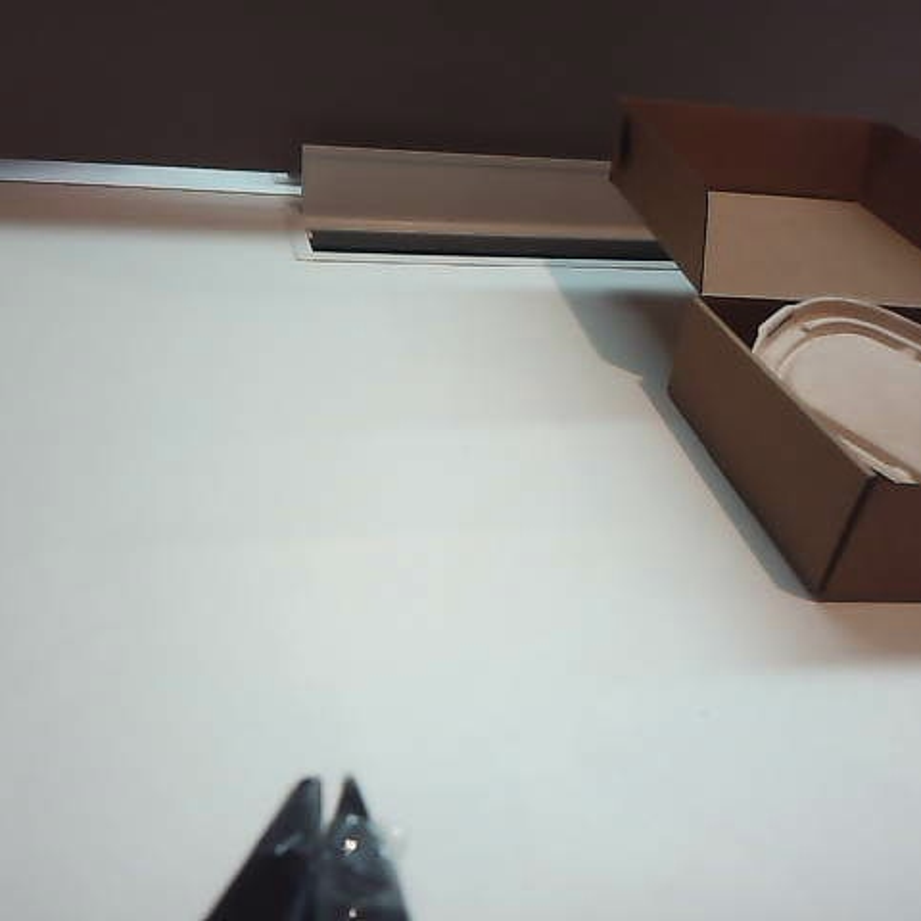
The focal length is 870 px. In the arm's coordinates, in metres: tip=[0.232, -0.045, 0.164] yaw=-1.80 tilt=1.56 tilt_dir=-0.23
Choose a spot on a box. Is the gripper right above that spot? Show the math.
Box: at (772, 451)
Where the gripper would land: below the picture
Gap right in the picture: about 0.186 m
Gap up in the picture: about 0.301 m
Picture right, in the arm's axes = (cos(yaw), sin(yaw)) = (cos(-1.80), sin(-1.80)) = (-0.227, -0.974)
Picture up, in the arm's axes = (-sin(yaw), cos(yaw)) = (0.974, -0.227)
Move = gap right * picture right + gap up * picture up = 0.186 * (-0.227, -0.974) + 0.301 * (0.974, -0.227) = (0.251, -0.249) m
New position = tip + move = (0.232, -0.045) + (0.251, -0.249) = (0.483, -0.294) m
Length of the move = sqrt(0.251^2 + (-0.249)^2) = 0.354 m
Lined up (within 0.02 m)? 0.354 >= 0.02, so no
